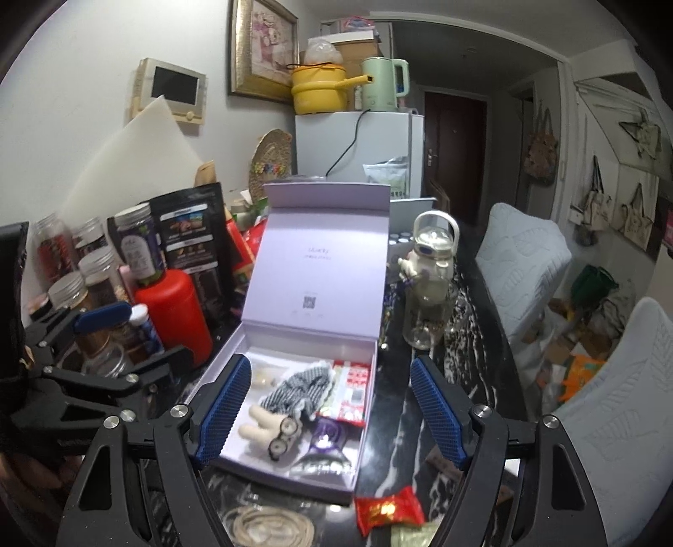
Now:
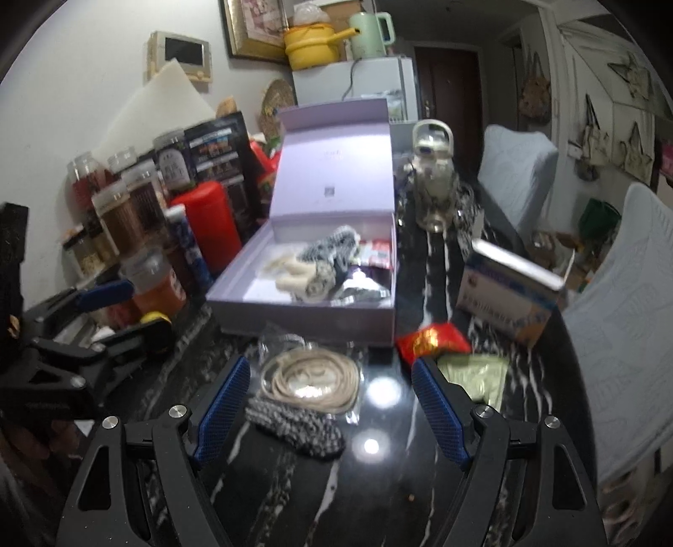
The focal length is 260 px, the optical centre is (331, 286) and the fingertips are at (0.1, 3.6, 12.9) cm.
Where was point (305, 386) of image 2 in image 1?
[263, 535]
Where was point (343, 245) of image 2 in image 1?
[314, 386]
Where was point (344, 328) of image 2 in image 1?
[304, 494]
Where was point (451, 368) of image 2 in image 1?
[403, 533]
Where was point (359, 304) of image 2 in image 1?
[319, 478]
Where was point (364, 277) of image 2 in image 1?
[330, 440]
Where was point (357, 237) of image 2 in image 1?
[332, 371]
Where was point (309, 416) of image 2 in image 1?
out of view
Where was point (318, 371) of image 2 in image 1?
[276, 525]
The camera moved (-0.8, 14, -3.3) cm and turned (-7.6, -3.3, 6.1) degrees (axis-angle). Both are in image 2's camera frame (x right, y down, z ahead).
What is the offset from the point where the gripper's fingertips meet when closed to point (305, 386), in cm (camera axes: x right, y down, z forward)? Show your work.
Match in image 1: (263, 535)
Lens distortion: too large to triangulate
Depth by eye: about 23.1 cm
Right of the camera: about -2.5 cm
Down from the camera: about 9.3 cm
Offset = (right, down, depth) - fingertips = (-2.5, 9.3, 23.1) - (0.1, 3.6, 12.9) = (-2.6, 5.7, 10.2) cm
Is that point where the fingertips would close? no
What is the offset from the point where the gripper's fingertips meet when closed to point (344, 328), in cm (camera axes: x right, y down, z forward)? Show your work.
Match in image 1: (304, 494)
Lens distortion: too large to triangulate
Depth by eye: about 26.9 cm
Right of the camera = (x - centre x) * depth / focal length = (344 - 331) * 26.9 / 260 = 1.3 cm
Down from the camera = (y - centre y) * depth / focal length = (328 - 286) * 26.9 / 260 = 4.3 cm
Offset = (right, down, depth) - fingertips = (1.3, 4.3, 26.9) - (0.1, 3.6, 12.9) = (1.2, 0.7, 14.0) cm
Is that point where the fingertips would close? no
